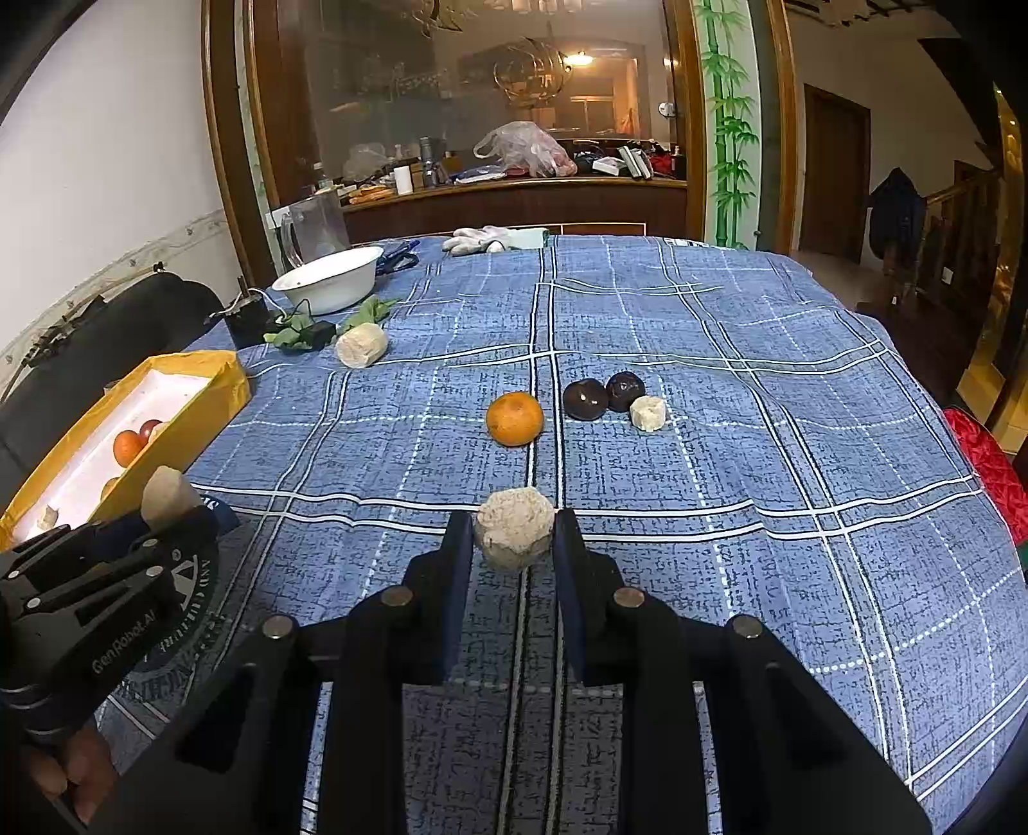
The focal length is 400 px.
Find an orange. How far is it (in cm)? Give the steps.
Location: (515, 415)
Edge pixels: (486, 426), (542, 412)
Span in pixels = √((542 - 486)² + (426 - 412)²) = 58 px
Actual span ≈ 3.2 cm
Depth = focal length × actual span / span in pixels = 400 × 3.2 / 58 = 22.1 cm
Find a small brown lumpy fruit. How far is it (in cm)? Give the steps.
Location: (583, 398)
Edge pixels: (563, 407), (606, 394)
Span in pixels = √((606 - 563)² + (407 - 394)²) = 45 px
Actual span ≈ 2.7 cm
Depth = focal length × actual span / span in pixels = 400 × 2.7 / 45 = 24.0 cm
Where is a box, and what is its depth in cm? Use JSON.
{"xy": [201, 390], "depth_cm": 24.4}
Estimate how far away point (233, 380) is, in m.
0.281
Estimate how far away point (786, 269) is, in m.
0.402
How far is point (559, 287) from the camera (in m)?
0.407
